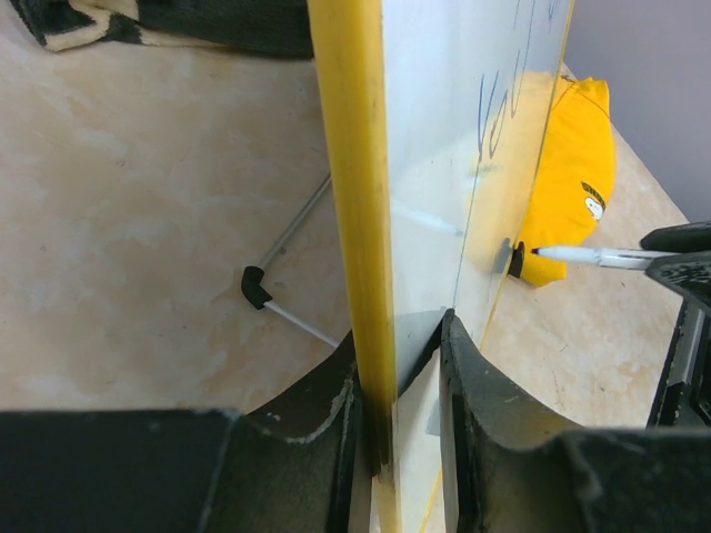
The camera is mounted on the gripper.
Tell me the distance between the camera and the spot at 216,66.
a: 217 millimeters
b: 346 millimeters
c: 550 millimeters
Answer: b
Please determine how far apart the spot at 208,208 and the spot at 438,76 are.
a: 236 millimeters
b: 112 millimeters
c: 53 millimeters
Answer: a
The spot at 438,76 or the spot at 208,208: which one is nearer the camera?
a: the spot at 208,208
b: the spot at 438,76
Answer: b
